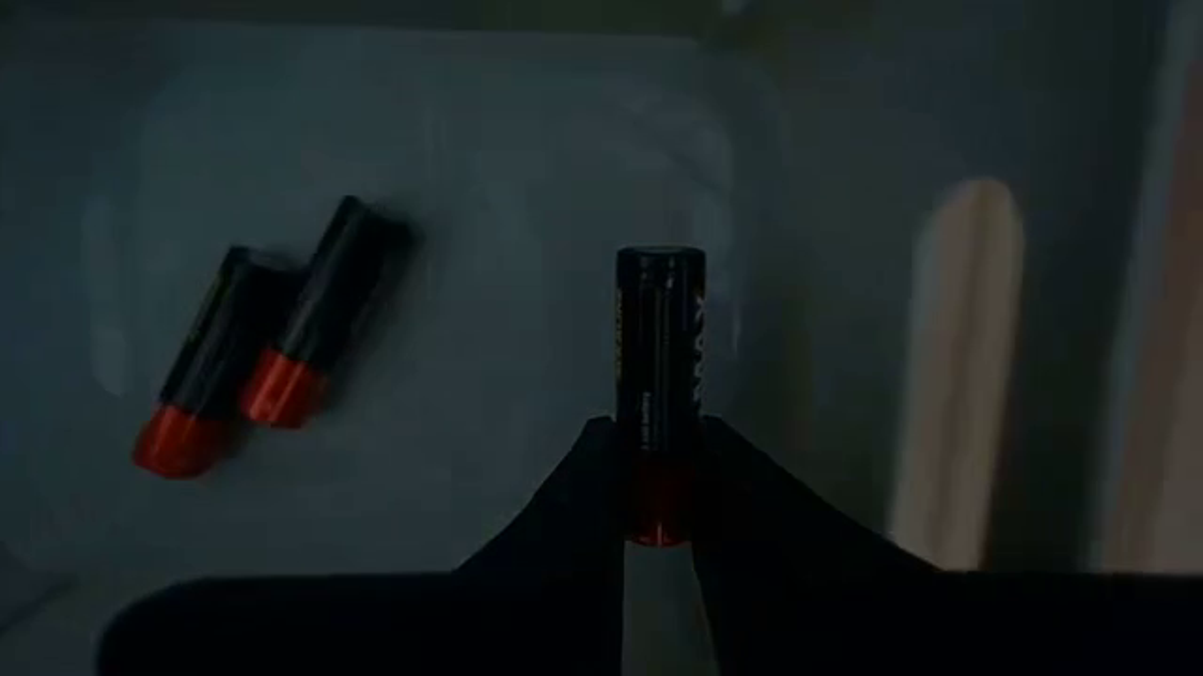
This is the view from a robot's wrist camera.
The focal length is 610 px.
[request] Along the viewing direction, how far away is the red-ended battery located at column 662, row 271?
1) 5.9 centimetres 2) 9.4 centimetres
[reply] 2
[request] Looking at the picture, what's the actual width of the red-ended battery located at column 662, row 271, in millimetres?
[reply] 13 millimetres
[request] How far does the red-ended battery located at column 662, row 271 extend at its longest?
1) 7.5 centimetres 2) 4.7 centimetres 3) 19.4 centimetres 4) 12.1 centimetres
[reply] 2
